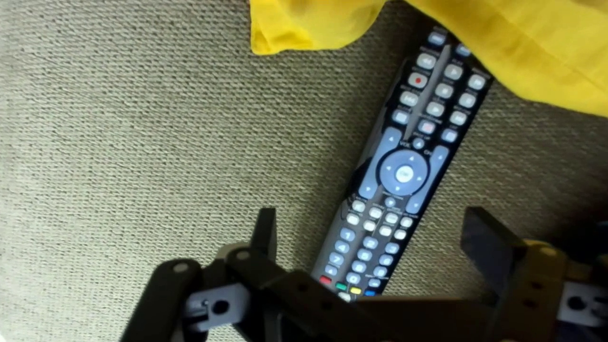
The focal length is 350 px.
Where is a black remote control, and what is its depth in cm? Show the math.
Pixel: (403, 164)
Edge pixels: (365, 148), (437, 186)
Size in the image = √((437 − 365)² + (186 − 148)²) = 81 px
True size ≈ 4.6 cm
Depth = focal length × true size ÷ size in the image = 350 × 4.6 ÷ 81 = 19.9 cm
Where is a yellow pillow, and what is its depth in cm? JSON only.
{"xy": [546, 52], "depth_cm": 14.8}
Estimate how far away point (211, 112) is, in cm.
19.9
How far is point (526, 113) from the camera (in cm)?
19.8
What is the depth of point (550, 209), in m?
0.217
